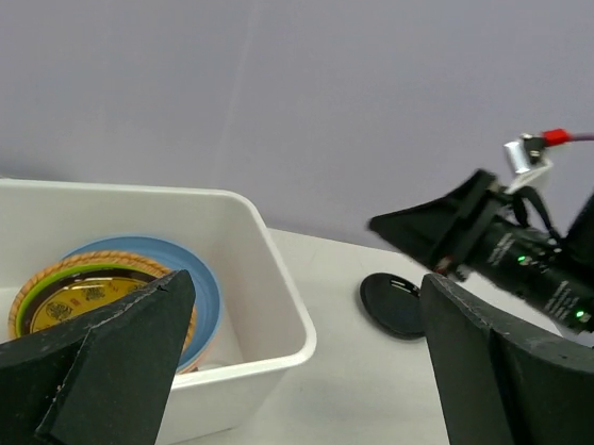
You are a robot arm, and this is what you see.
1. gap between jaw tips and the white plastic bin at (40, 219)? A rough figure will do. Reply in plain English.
The fingertips are 18in from the white plastic bin.
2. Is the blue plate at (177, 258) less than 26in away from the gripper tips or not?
Yes
